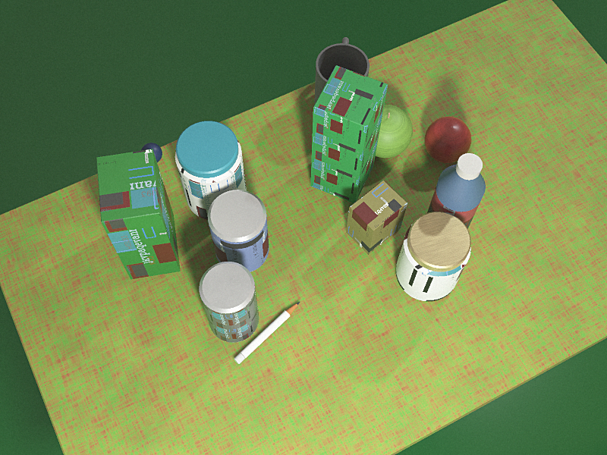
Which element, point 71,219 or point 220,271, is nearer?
point 220,271

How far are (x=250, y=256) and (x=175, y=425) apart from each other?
0.231 m

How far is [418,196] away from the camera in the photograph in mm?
1099

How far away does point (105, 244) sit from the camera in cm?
106.2

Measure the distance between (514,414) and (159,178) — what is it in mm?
1270

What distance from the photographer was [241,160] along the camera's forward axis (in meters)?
1.000

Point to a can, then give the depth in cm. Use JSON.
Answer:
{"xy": [230, 301], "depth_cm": 89.8}

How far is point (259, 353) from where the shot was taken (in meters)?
0.996

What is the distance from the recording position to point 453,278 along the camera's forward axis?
3.166ft

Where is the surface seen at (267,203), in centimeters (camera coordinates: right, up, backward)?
(-5.1, 3.4, -109.2)

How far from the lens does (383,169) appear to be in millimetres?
1118

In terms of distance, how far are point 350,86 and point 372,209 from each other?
16.5 cm

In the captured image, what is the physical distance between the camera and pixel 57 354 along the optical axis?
3.259 ft

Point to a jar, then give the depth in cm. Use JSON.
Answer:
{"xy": [209, 164], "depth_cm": 96.5}

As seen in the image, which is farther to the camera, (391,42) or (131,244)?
(391,42)

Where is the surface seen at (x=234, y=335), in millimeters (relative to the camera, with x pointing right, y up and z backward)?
(-87, -137, -972)

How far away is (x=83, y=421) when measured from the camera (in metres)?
0.956

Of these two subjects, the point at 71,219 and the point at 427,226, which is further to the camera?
the point at 71,219

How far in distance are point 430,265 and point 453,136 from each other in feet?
0.747
